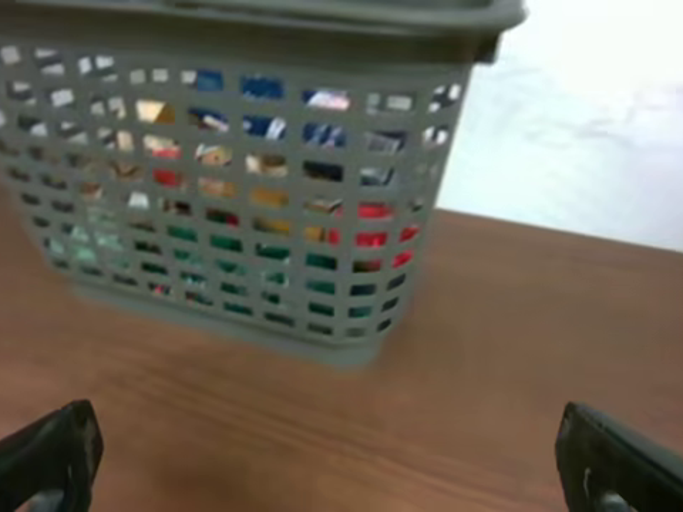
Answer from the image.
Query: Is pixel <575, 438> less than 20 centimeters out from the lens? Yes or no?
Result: Yes
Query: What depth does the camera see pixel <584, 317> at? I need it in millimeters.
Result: Its depth is about 472 millimeters.
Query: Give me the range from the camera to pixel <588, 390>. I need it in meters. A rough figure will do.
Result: Around 0.39 meters.
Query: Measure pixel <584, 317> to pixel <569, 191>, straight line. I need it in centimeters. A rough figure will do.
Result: About 20 centimeters, straight-line.
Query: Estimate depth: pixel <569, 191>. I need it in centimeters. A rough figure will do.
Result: 60 centimeters from the camera.
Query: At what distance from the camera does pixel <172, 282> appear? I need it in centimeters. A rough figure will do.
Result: 38 centimeters from the camera.
